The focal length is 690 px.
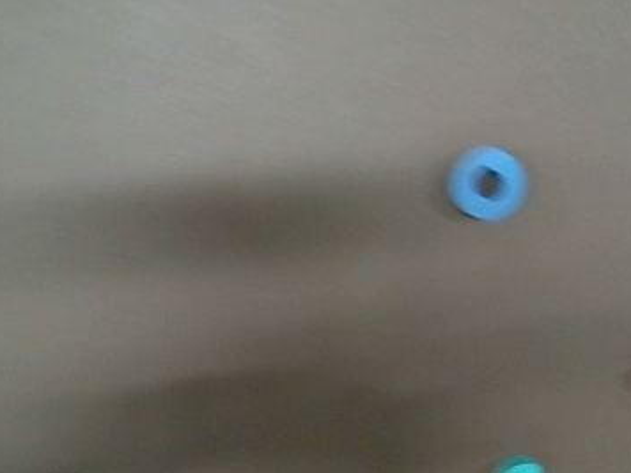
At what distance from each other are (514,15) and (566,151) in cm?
5.2

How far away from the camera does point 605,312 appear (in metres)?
0.26

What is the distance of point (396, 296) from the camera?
0.24 meters

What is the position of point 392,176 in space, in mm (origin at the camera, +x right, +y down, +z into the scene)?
(27, -21, 238)

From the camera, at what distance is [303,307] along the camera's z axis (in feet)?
0.79

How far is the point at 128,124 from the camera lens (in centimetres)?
22.5

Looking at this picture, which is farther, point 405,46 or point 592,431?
point 592,431

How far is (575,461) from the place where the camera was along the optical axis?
0.861ft

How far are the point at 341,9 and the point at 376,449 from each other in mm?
157

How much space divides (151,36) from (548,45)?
0.14m

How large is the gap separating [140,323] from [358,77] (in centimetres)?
11.2

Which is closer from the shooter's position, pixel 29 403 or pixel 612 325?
pixel 29 403

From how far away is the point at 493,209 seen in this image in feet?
0.78

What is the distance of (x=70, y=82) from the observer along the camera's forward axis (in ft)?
0.73

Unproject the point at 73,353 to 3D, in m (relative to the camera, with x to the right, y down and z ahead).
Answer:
(-0.082, 0.040, 0.235)

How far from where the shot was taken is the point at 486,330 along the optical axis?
0.822 ft

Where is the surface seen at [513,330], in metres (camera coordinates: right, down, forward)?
(0.073, 0.035, 0.252)

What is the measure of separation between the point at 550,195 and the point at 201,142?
12.5cm

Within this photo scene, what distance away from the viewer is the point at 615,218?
0.820 ft

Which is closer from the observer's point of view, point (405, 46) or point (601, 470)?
point (405, 46)

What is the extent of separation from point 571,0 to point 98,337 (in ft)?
0.66
